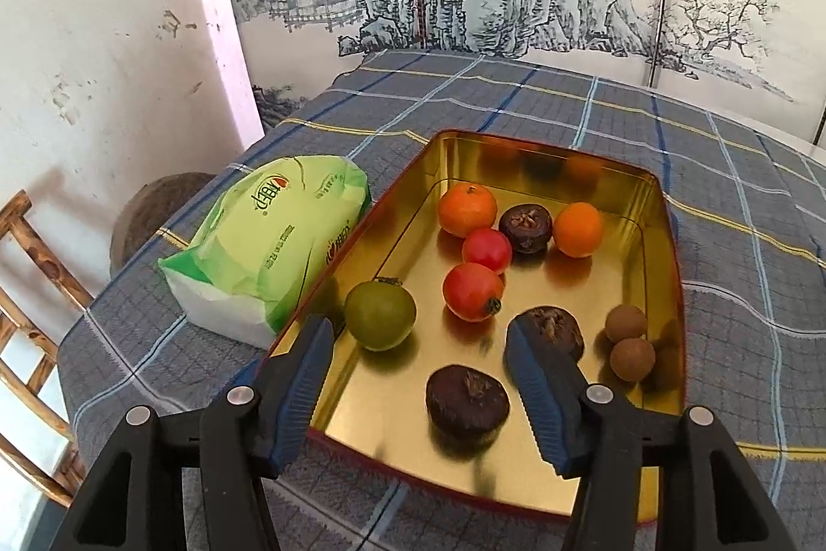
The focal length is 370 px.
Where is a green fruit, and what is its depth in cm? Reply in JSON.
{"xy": [378, 311], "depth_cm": 17.9}
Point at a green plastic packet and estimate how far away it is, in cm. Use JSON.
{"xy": [267, 237], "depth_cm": 18.7}
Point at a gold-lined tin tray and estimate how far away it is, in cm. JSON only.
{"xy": [371, 408], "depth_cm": 17.4}
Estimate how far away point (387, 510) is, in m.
0.13
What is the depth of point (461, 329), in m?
0.21
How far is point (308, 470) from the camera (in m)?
0.14
